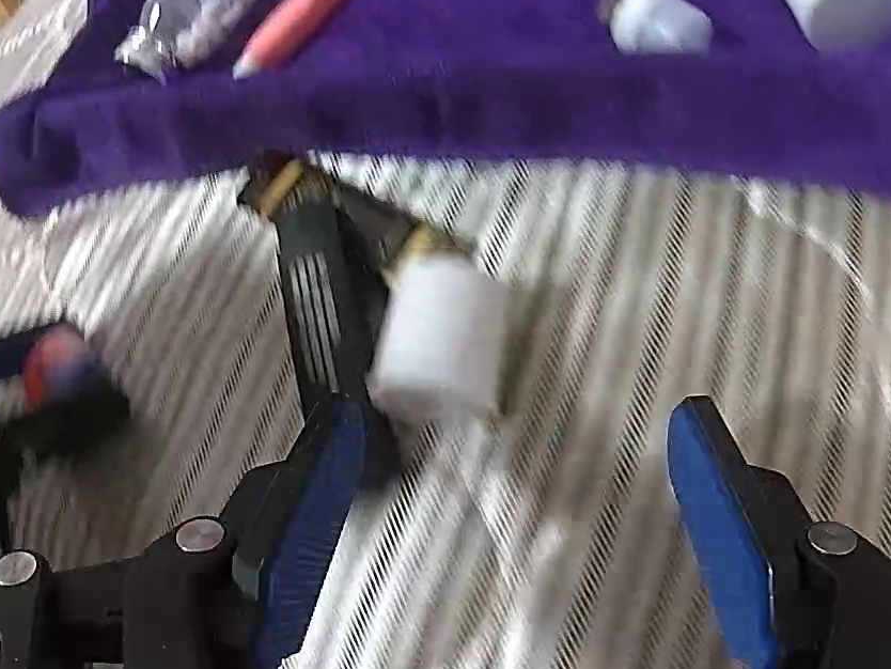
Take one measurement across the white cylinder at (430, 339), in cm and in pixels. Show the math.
Actual span ~ 2.8 cm
Edges: (380, 333), (504, 348)
Span in pixels = sqrt((504 - 380)**2 + (348 - 333)**2) = 125 px
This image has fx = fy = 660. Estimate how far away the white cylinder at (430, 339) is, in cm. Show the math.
Distance from the camera = focal length * actual span / span in pixels = 660 * 2.8 / 125 = 14.8 cm
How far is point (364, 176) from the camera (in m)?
0.202
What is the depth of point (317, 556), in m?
0.086
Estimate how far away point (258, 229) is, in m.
0.202
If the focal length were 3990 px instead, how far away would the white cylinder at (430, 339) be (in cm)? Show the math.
Distance from the camera = focal length * actual span / span in pixels = 3990 * 2.8 / 125 = 89.4 cm
